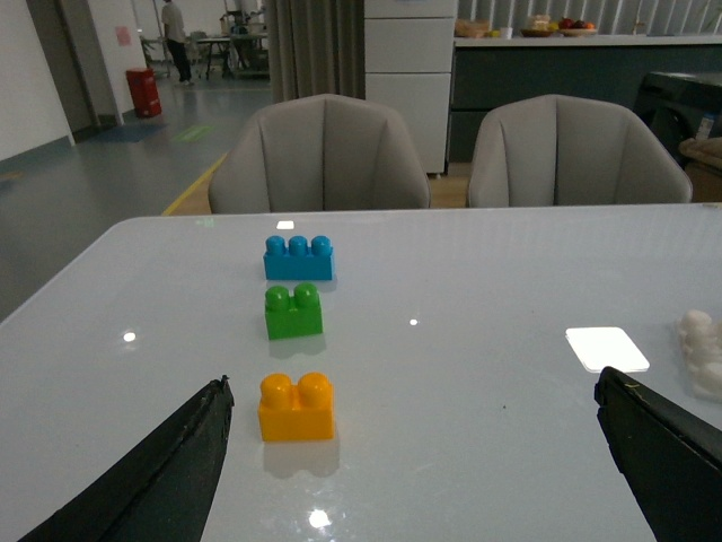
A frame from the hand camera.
[request] Find the depth of the yellow block near (296, 408). (in cm)
[reply] 37.8
[request] Looking at this photo, what's the depth of the spot at (560, 165)? (in cm)
[reply] 103.5
[request] between the spot at (613, 436) and the spot at (528, 363) which is further from camera
[reply] spot at (528, 363)
[request] Is the spot at (624, 390) further back in the scene than the spot at (472, 290)? Reply YES or NO.
[reply] NO
[request] what is distance of the spot at (592, 306) to the camera
(in cm)
[reply] 57.4
[request] Tell me how far into the scene the spot at (288, 339) sits, measured from the camera. (in cm)
[reply] 53.0
